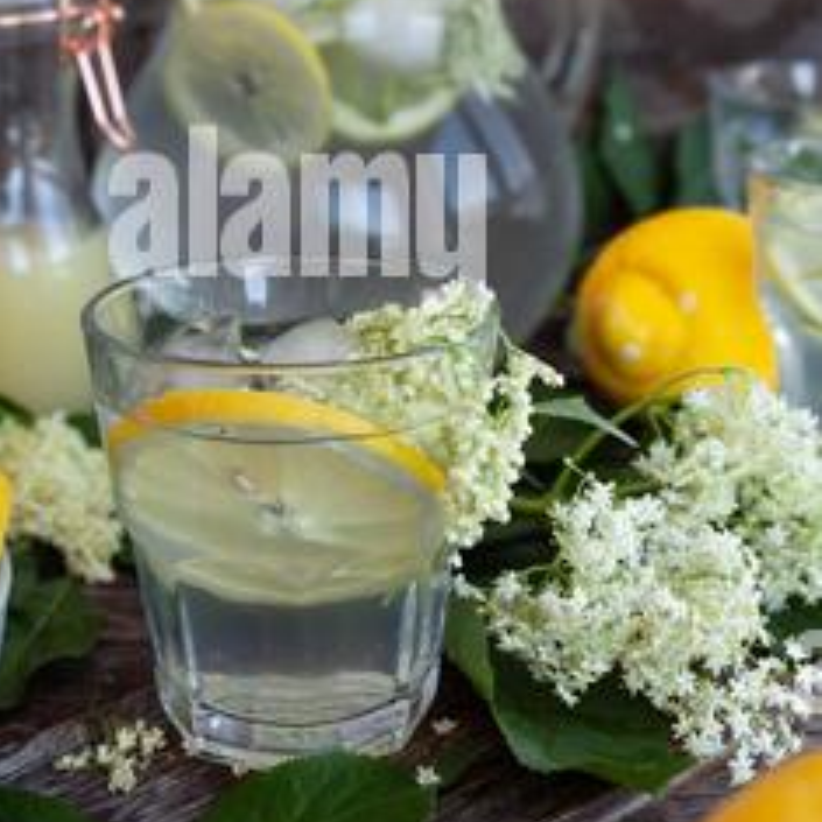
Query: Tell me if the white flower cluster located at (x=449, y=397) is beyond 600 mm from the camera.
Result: Yes
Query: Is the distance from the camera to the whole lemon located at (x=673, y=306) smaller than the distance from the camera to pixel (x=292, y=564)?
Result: No
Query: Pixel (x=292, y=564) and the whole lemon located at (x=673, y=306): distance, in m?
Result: 0.237 m
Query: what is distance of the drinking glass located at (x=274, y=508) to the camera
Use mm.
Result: 720 mm
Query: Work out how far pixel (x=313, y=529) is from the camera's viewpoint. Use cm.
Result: 72.4 cm
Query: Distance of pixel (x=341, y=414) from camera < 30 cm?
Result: No
